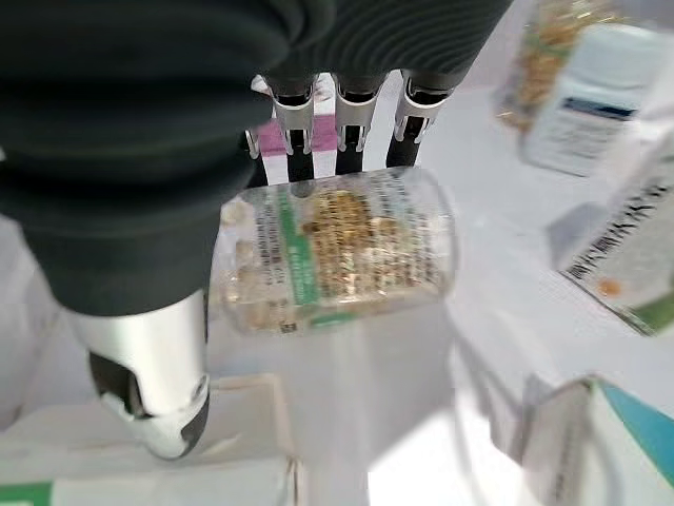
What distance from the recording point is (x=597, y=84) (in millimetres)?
168

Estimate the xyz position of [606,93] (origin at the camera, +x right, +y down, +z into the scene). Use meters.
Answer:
(0.144, -0.086, 0.168)

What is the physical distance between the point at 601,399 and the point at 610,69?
0.168 metres

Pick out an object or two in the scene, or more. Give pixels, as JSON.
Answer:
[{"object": "bottle", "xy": [337, 247]}]

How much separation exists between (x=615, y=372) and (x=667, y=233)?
0.054m

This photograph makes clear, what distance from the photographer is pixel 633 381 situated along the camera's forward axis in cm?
11.9

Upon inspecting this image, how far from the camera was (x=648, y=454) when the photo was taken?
0.260 feet

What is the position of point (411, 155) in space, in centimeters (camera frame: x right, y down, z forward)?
(3.1, -4.0, 12.8)

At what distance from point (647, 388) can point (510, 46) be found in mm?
244

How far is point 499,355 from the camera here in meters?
0.127

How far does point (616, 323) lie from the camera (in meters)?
0.133

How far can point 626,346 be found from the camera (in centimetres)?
12.7

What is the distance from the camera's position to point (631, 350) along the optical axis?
126 millimetres

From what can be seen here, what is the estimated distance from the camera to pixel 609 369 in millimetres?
122

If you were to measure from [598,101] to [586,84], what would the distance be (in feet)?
0.037
